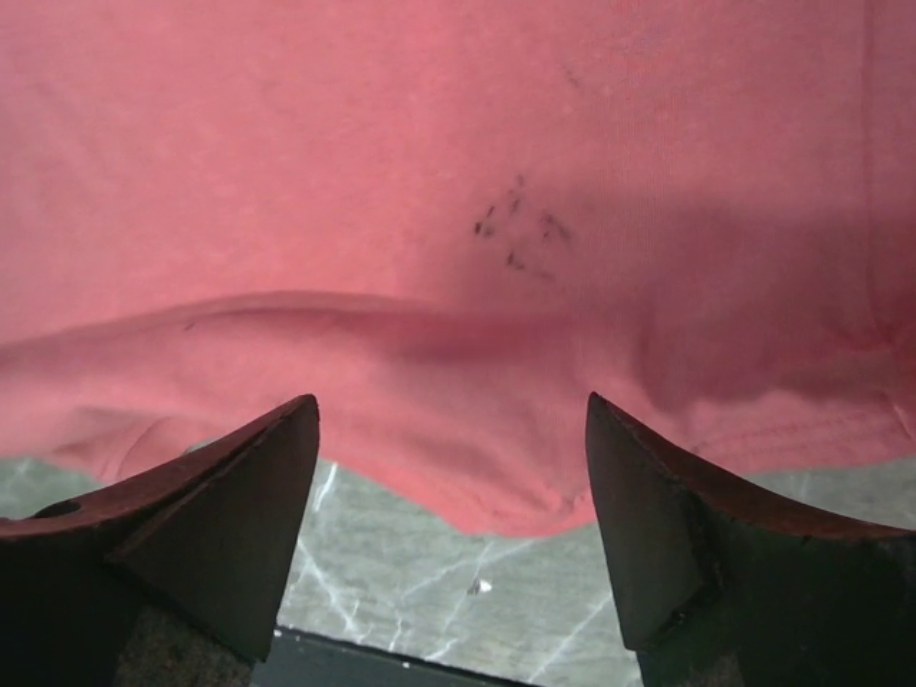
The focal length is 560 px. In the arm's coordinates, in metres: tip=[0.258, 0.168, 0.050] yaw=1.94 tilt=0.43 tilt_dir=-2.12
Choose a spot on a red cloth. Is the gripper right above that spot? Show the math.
Red cloth: at (440, 218)
Going straight down, the gripper lands at: (485, 341)
Gap right in the picture ≈ -0.014 m
Gap up in the picture ≈ 0.040 m
Picture right, in the arm's axes = (cos(yaw), sin(yaw)) = (cos(1.94), sin(1.94)) = (-0.361, 0.933)
Picture up, in the arm's axes = (-sin(yaw), cos(yaw)) = (-0.933, -0.361)
Move = gap right × picture right + gap up × picture up = -0.014 × (-0.361, 0.933) + 0.040 × (-0.933, -0.361) = (-0.032, -0.028) m
New position = tip + move = (0.258, 0.168) + (-0.032, -0.028) = (0.226, 0.140) m
Length of the move = √((-0.032)² + (-0.028)²) = 0.043 m
Lined up (within 0.02 m)? 0.043 ≥ 0.02, so no
